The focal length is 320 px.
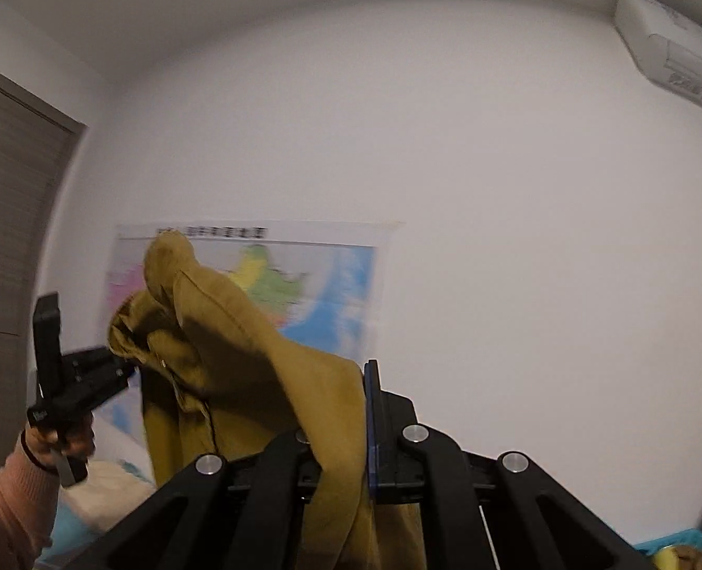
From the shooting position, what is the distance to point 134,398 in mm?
731

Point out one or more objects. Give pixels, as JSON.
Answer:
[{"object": "shirt", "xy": [250, 359]}, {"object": "air conditioner", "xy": [695, 56]}, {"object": "blue basket", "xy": [691, 565]}]

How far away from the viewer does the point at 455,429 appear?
47.3cm

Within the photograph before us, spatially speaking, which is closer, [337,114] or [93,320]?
[337,114]

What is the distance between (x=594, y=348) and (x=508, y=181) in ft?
1.09

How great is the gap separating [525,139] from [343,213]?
1.276 ft

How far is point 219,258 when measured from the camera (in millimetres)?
672

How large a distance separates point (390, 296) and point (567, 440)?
0.41 m

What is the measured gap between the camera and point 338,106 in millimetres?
643

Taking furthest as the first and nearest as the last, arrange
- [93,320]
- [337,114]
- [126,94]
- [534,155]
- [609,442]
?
[126,94], [93,320], [337,114], [534,155], [609,442]

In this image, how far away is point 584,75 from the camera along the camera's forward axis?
47.0 cm

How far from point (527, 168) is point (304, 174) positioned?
441 millimetres

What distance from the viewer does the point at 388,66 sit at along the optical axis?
62.5 cm

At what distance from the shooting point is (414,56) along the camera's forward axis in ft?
2.00

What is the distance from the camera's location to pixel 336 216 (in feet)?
1.96

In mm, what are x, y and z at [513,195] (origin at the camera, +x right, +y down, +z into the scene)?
(286, -161, 503)

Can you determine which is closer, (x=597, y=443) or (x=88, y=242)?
(x=597, y=443)

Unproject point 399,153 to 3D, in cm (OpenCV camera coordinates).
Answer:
(9.3, -25.4, 58.0)
